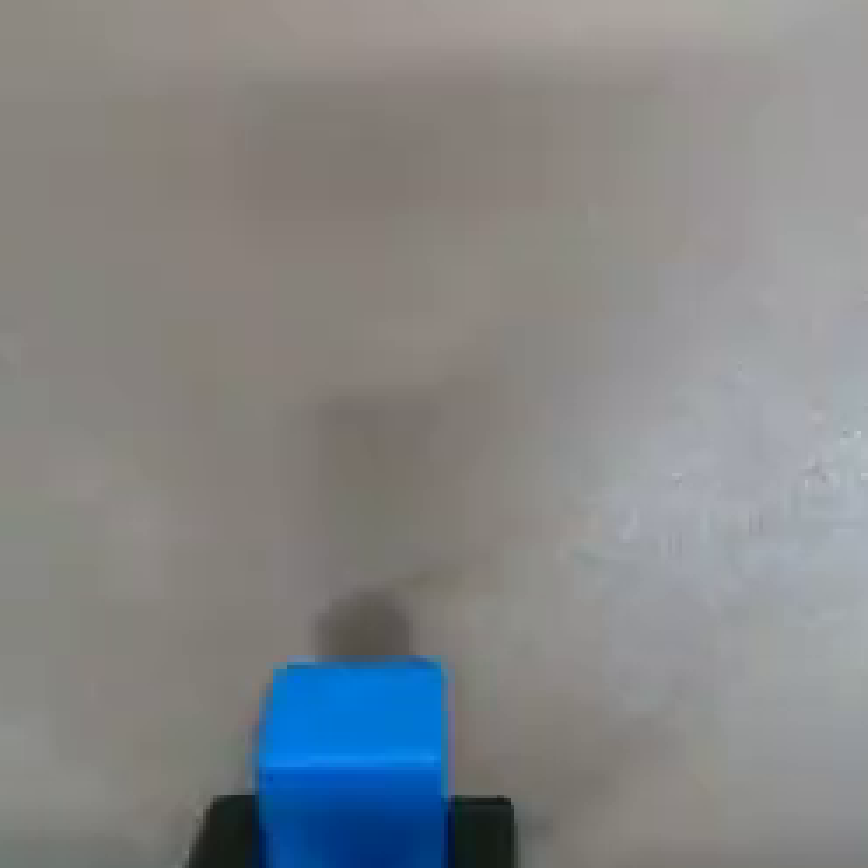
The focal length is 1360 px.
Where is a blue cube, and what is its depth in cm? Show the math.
Position in the image: (355, 761)
Edge pixels: (264, 866), (446, 866)
Size in pixels = 446 - 264 = 182 px
Real size: about 1.8 cm
Distance = focal length * real size / size in pixels = 1360 * 1.8 / 182 = 13.5 cm
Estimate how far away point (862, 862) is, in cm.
17.4
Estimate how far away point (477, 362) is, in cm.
15.0
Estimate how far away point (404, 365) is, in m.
0.150
